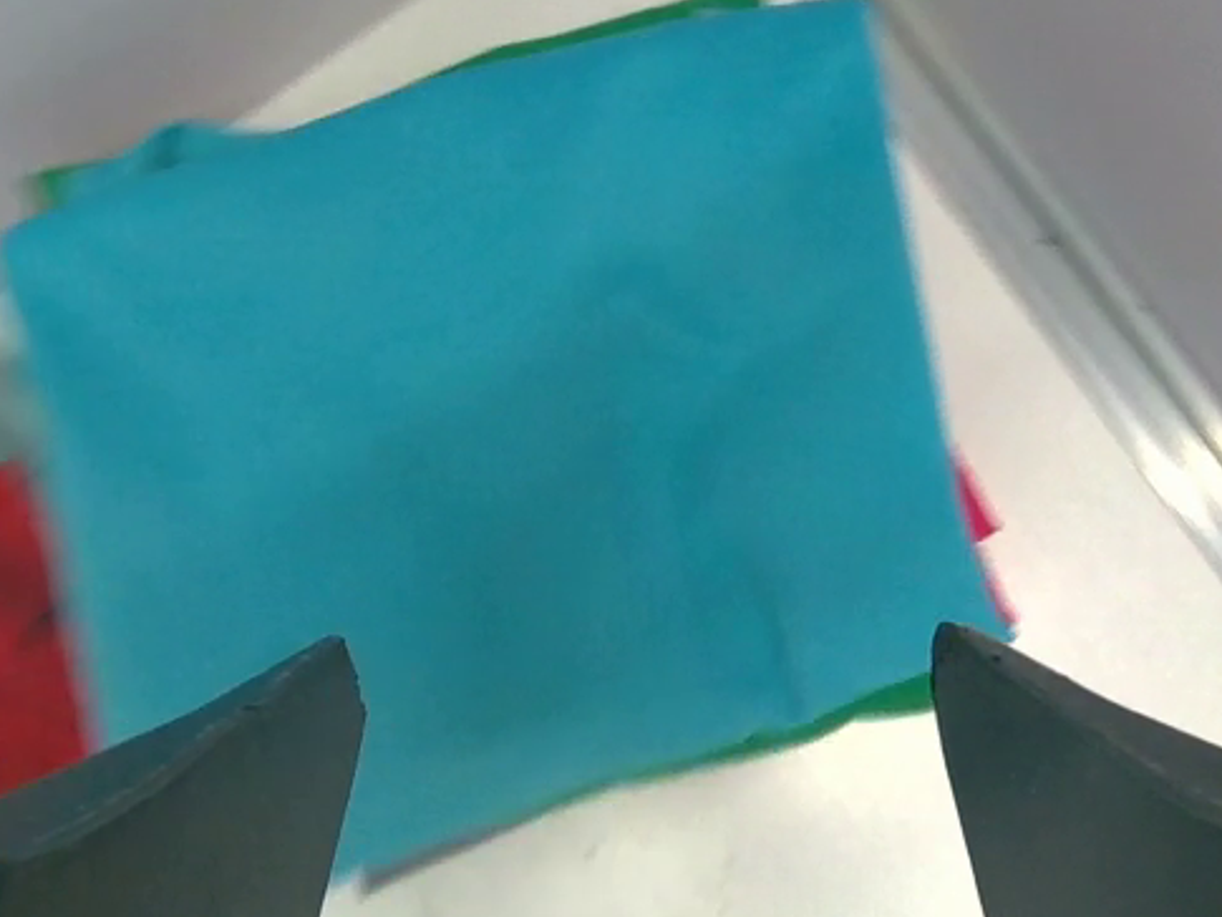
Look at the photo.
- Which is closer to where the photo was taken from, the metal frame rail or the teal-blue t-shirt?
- The teal-blue t-shirt.
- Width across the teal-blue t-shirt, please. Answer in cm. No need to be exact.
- 23 cm.
